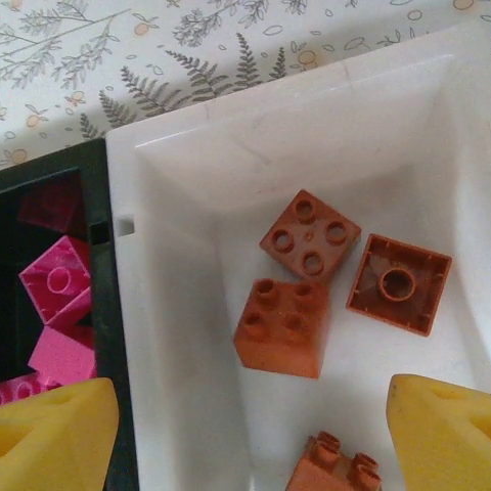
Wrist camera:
- If the orange-brown brick at (281,332) were mistakenly moved to exactly where the pink brick at (63,355) is, would it shift to the left or right?
- left
- Viewing this image upside down (turned, not mirrored), which side of the orange-brown brick at (281,332) is the pink brick at (63,355) on, right or left?
- right
